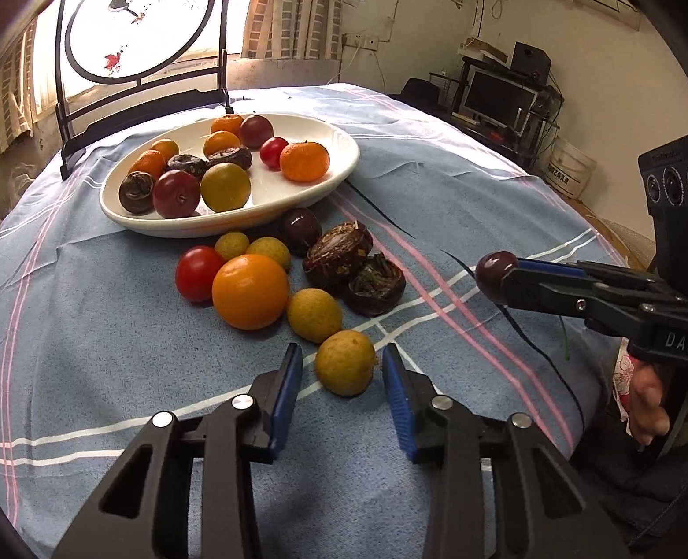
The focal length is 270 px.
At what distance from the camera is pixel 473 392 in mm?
112

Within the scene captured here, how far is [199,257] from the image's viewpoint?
5.13 inches

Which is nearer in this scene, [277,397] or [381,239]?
[277,397]

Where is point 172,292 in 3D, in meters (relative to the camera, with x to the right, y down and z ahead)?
(-0.104, 0.007, 0.141)

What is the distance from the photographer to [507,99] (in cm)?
103.0

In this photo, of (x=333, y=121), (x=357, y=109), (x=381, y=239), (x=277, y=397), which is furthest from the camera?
(x=357, y=109)

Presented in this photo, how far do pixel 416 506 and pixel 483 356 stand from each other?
0.086 metres

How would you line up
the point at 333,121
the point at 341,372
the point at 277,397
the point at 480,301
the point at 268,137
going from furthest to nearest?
the point at 333,121
the point at 268,137
the point at 480,301
the point at 341,372
the point at 277,397

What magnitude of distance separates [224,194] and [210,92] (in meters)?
0.426

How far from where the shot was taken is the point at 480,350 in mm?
132

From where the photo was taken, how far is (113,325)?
0.376 feet

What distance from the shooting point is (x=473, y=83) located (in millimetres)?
1162

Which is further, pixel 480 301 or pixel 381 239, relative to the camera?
pixel 381 239

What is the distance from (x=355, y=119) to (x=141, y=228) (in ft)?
1.422

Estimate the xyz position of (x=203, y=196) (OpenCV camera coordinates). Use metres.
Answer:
(-0.101, -0.060, 0.170)

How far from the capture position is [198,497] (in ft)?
0.229

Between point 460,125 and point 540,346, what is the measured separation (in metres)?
1.142

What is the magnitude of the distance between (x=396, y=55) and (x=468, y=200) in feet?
4.684

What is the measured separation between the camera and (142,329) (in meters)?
0.119

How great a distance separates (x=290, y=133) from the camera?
29.7cm

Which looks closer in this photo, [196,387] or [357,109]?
[196,387]

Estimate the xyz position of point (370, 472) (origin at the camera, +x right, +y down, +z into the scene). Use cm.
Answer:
(1.1, 7.6, 8.7)

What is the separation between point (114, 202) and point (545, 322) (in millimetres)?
345
